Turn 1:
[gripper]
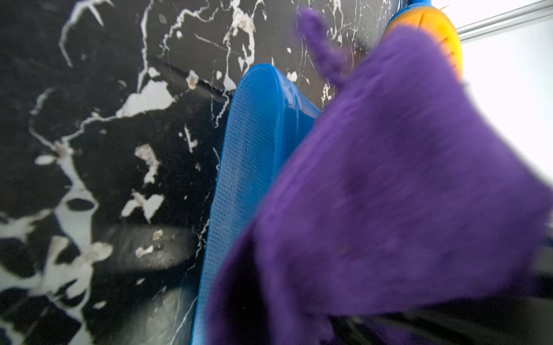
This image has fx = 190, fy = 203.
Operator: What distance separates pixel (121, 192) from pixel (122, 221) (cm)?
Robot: 1.1 centimeters
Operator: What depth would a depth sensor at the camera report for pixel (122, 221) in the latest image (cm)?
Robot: 7.8 centimeters
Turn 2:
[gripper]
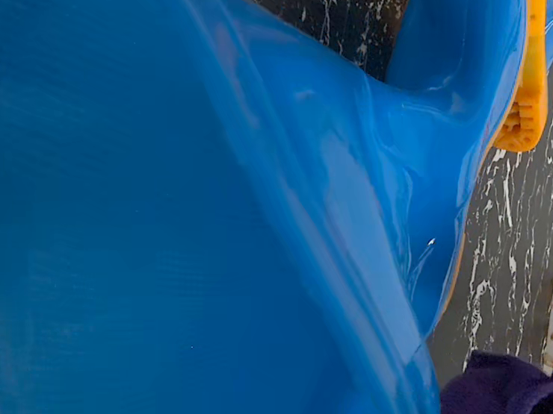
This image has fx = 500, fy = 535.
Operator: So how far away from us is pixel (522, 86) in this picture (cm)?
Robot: 35.9 centimeters
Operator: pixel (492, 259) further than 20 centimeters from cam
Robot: yes
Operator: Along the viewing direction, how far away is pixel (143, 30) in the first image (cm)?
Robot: 7.9 centimeters
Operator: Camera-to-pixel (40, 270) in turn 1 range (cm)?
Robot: 6.3 centimeters
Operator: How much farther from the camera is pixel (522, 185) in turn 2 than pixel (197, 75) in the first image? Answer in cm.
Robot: 41.8 centimeters
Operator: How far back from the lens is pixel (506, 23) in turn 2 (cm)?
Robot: 21.0 centimeters
